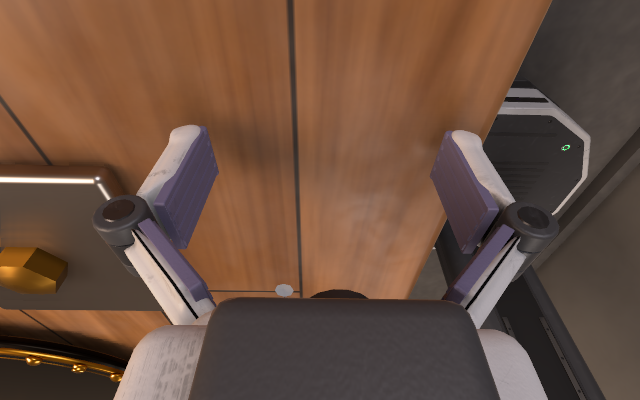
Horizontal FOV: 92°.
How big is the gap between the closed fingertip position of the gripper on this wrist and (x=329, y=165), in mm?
19

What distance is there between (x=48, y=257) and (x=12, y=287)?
0.023 metres

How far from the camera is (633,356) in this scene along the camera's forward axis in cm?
109.5

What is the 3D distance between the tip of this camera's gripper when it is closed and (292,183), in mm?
34

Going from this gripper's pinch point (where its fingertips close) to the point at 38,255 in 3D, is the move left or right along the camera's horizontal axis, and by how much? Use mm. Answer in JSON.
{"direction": "left", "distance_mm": 165}

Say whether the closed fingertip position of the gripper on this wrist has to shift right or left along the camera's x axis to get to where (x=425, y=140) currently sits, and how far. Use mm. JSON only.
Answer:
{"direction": "right", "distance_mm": 46}

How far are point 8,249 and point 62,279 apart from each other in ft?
0.105

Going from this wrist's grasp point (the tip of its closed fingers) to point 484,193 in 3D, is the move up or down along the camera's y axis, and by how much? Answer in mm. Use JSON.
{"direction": "down", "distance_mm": 19}

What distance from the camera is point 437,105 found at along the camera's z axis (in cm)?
13.0

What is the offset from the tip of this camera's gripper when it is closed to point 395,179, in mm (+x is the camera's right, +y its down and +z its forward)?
(36, 11, 24)

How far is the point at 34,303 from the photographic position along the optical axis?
23.1cm

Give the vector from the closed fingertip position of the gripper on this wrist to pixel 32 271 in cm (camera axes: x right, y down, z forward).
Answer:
(-16.4, 6.1, 4.0)

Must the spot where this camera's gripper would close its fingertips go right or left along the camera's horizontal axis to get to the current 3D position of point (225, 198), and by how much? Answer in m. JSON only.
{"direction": "left", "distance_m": 0.054}

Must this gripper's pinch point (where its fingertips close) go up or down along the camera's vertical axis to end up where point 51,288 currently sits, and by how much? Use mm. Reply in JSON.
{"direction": "down", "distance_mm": 74}

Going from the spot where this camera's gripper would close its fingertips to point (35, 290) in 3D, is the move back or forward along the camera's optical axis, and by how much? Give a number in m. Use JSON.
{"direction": "forward", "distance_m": 0.048}

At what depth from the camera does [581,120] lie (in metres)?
1.021

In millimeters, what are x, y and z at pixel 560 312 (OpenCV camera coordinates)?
(1096, 513, 1420)

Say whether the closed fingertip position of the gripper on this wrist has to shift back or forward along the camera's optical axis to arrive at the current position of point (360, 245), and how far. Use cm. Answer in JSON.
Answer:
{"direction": "forward", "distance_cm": 6.5}

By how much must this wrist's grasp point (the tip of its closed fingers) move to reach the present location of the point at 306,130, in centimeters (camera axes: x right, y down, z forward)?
(-0.8, -1.0, 0.4)
